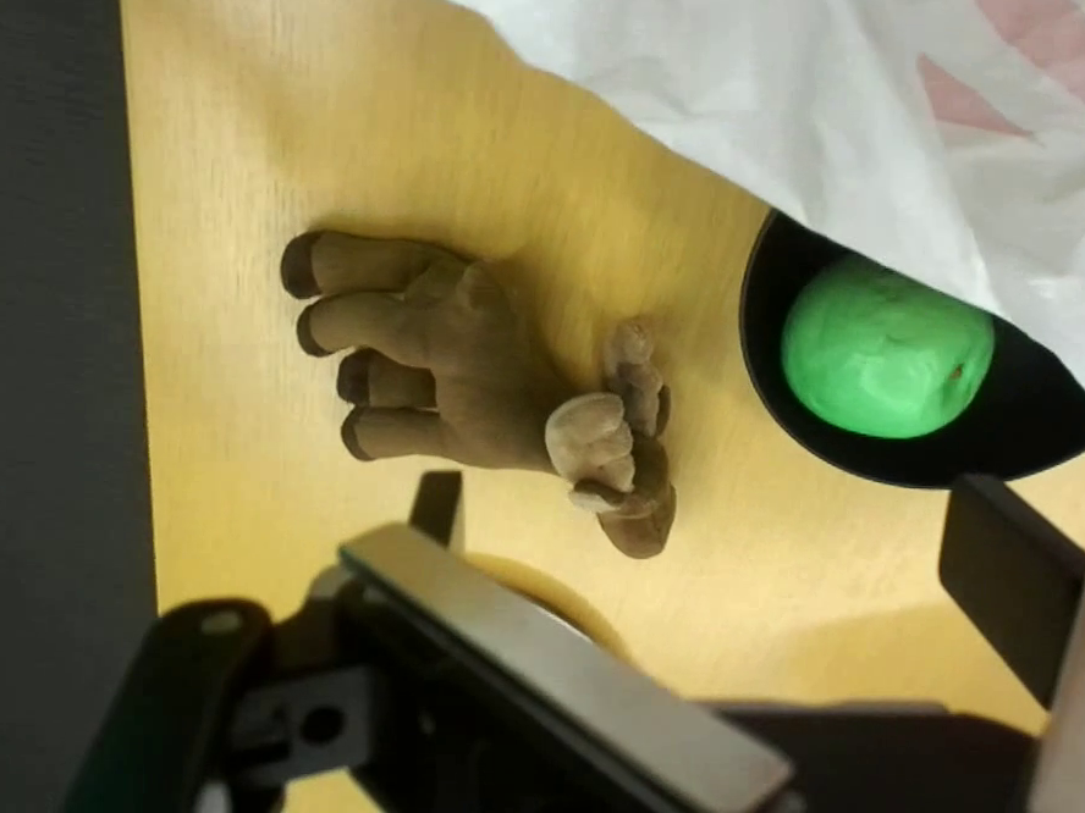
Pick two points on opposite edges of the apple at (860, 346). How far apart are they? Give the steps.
Physical size ≈ 7.7 cm
Endpoints: (787, 314), (974, 397)
Size in the image = √((974 - 787)² + (397 - 314)²) = 205 px
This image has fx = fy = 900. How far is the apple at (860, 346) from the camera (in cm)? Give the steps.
Depth = focal length · physical size / size in the image = 900 · 7.7 / 205 = 33.8 cm
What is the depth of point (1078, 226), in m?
0.206
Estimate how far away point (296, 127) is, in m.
0.421
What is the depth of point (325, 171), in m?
0.429
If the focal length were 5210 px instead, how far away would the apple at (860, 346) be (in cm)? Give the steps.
Depth = focal length · physical size / size in the image = 5210 · 7.7 / 205 = 195.7 cm
